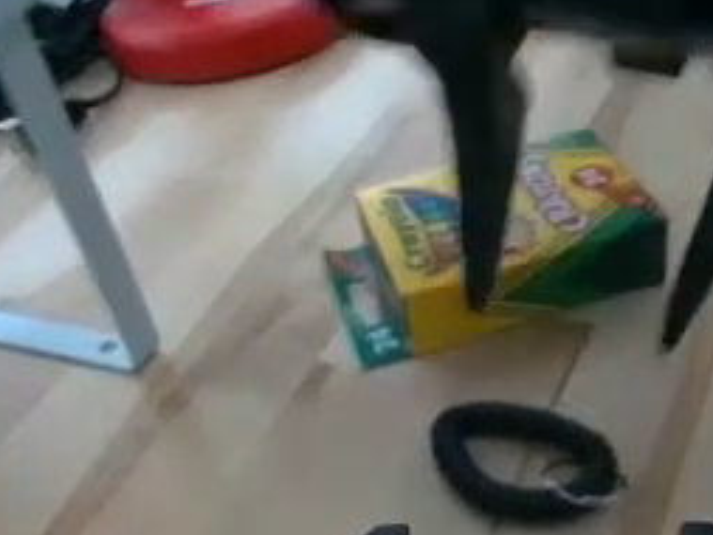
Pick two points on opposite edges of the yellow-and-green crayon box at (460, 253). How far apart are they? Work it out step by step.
Real span ≈ 12.1 cm
Edges: (335, 289), (649, 199)
Apparent span = sqrt((649 - 335)^2 + (289 - 199)^2) = 327 px
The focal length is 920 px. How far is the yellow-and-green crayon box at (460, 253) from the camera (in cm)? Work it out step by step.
Distance = focal length * real span / apparent span = 920 * 12.1 / 327 = 34.0 cm
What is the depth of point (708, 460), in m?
0.269
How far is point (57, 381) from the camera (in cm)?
32.8
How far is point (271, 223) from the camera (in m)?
0.387
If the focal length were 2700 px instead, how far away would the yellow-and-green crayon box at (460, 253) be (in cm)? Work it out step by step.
Distance = focal length * real span / apparent span = 2700 * 12.1 / 327 = 99.9 cm
